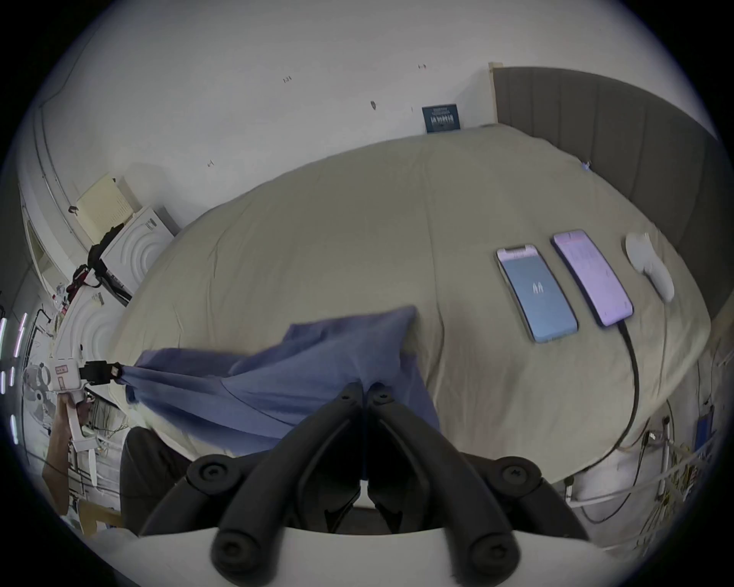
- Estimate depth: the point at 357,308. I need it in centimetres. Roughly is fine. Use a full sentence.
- The distance from the camera to the point at 357,308 is 28 centimetres.
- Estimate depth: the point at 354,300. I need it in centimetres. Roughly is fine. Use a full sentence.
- The distance from the camera to the point at 354,300 is 29 centimetres.
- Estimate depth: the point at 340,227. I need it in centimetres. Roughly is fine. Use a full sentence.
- The distance from the camera to the point at 340,227 is 42 centimetres.
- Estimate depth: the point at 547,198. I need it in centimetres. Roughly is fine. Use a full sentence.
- The distance from the camera to the point at 547,198 is 30 centimetres.
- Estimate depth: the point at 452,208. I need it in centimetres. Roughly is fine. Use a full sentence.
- The distance from the camera to the point at 452,208 is 36 centimetres.
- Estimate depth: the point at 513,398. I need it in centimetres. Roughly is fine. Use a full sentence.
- The distance from the camera to the point at 513,398 is 16 centimetres.
